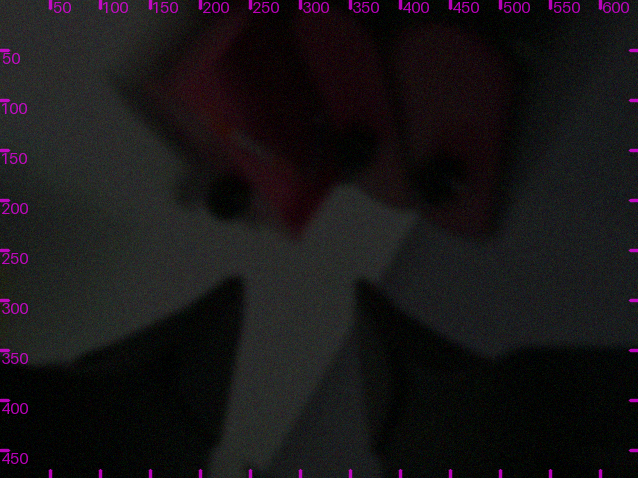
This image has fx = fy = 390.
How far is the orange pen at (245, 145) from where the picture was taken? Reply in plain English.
Roughly 286 mm.
